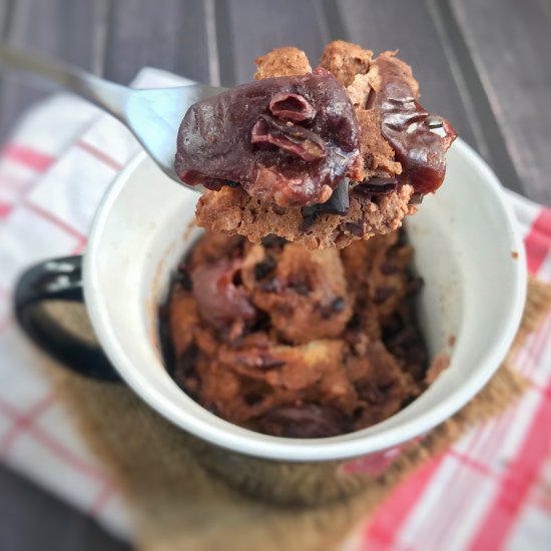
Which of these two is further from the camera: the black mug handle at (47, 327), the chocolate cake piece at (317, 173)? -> The black mug handle
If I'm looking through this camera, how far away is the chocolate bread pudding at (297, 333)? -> 19.2 centimetres
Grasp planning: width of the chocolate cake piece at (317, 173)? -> 4.7 centimetres
